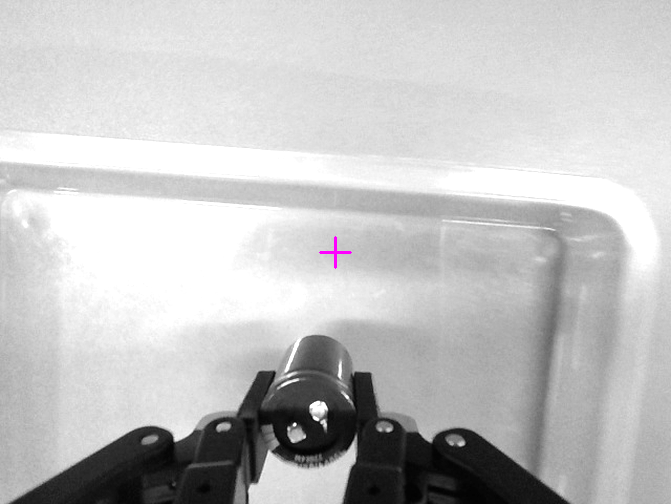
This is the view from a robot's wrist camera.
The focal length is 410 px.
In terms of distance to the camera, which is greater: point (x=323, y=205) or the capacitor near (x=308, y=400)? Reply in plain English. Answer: The farther one is point (x=323, y=205).
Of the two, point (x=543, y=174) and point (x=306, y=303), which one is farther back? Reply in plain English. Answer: That would be point (x=306, y=303).
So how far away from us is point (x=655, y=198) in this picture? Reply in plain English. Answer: The depth is 213 millimetres.
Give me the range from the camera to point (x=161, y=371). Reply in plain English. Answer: Point (x=161, y=371) sits about 204 millimetres away.
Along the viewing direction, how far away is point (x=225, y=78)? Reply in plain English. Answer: I'd estimate 196 millimetres.
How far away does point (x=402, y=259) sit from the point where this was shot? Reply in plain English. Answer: It's roughly 207 millimetres from the lens.
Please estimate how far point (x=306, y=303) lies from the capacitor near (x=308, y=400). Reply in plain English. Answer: Just about 81 millimetres.
